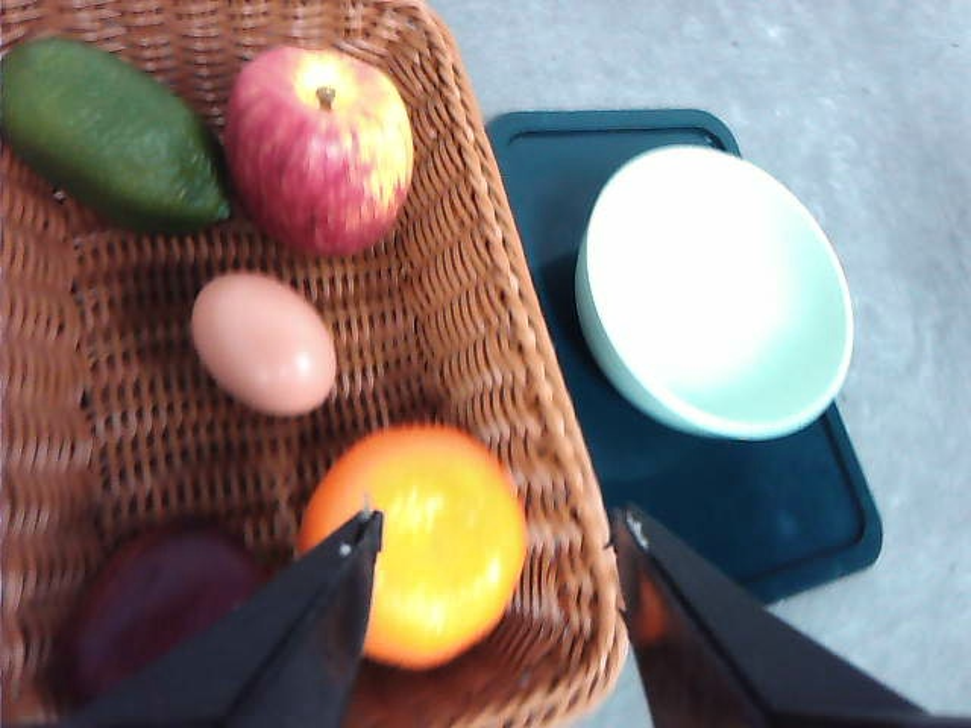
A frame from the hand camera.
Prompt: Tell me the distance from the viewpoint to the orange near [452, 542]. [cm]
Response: 22.3

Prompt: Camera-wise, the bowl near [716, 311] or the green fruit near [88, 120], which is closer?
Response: green fruit

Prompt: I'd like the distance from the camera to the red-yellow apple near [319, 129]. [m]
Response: 0.242

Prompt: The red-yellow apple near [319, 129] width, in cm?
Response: 6.7

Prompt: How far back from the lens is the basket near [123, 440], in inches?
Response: 10.1

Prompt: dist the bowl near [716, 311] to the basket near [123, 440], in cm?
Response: 28.0

